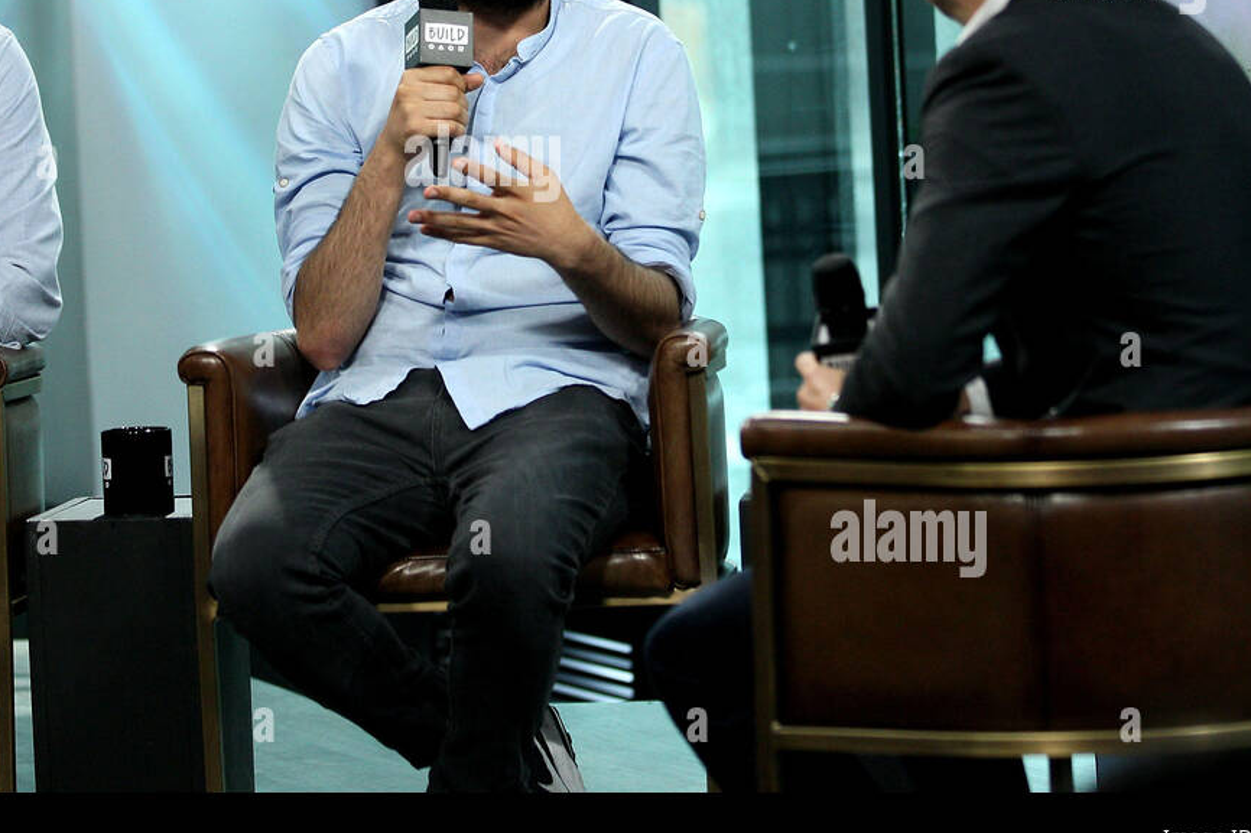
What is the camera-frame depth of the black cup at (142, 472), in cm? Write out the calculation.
Opposite edges: (137, 426), (137, 517)
Real size across the line of sight ≈ 13.4 cm
Size in pixels = 517 - 426 = 91 px
Focal length ≈ 3930 px
Distance from the camera = focal length * real size / size in pixels = 3930 * 13.4 / 91 = 578.7 cm
